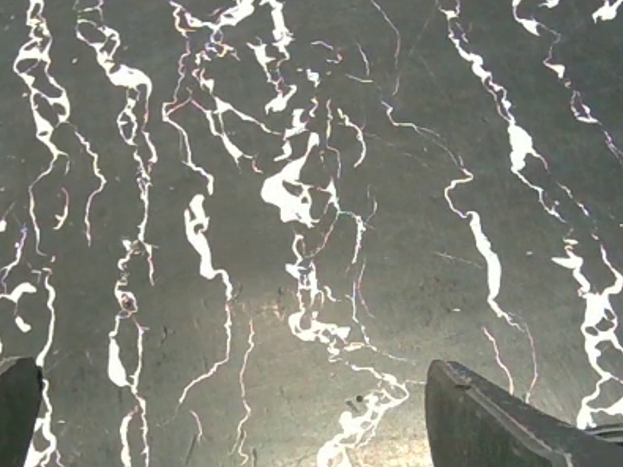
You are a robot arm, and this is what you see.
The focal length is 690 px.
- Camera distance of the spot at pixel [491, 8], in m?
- Maybe 0.419 m.
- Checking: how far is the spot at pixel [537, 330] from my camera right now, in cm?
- Approximately 33.0 cm.
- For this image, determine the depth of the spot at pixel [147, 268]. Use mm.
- 373 mm from the camera.
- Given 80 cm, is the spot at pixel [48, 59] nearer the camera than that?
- yep
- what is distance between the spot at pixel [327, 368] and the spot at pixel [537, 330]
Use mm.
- Around 101 mm, point to point.
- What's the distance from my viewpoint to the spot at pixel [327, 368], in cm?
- Roughly 33.5 cm from the viewpoint.
